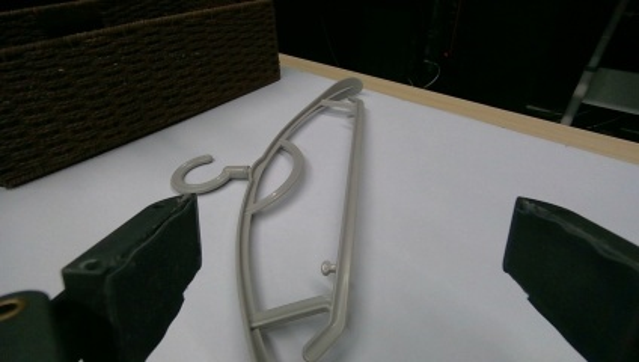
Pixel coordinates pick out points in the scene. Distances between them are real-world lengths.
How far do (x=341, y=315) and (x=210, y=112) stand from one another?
1.170 feet

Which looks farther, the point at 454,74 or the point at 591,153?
the point at 454,74

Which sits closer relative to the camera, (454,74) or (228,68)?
(228,68)

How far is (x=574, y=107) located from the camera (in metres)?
1.320

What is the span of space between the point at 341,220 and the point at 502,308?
0.129m

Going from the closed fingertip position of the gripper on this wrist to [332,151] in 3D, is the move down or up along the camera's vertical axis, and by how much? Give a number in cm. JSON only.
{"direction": "up", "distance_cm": 3.9}

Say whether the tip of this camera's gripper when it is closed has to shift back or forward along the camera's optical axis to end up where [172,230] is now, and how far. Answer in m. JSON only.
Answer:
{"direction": "back", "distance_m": 0.036}

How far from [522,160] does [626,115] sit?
5.392 feet

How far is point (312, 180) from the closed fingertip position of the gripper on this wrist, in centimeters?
21.1

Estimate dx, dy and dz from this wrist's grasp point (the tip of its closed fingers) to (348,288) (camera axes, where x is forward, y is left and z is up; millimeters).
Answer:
(92, -10, -61)

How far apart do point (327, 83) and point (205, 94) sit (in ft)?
0.605

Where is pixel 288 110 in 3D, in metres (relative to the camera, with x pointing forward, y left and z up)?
(0.445, 0.041, 0.095)

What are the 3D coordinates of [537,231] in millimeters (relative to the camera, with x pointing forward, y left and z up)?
(75, -51, -12)

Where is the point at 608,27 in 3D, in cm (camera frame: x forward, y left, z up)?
(115.9, -102.7, 54.3)

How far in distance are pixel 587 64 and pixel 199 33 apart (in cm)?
154.3

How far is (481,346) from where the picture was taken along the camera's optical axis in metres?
0.189

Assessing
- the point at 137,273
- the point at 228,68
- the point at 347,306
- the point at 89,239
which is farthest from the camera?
the point at 228,68

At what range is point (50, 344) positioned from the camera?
4.6cm

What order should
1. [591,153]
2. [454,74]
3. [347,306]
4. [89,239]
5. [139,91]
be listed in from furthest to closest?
[454,74] → [139,91] → [591,153] → [89,239] → [347,306]

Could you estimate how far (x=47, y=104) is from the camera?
0.325 metres

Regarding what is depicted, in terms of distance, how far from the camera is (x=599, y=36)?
4.050 ft

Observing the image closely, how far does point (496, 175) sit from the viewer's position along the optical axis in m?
0.312

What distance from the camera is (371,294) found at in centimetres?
22.1

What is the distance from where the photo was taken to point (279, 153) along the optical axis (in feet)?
1.192

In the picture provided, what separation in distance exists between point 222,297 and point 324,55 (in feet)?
4.744

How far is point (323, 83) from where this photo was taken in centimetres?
51.4

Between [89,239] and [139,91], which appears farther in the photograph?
[139,91]
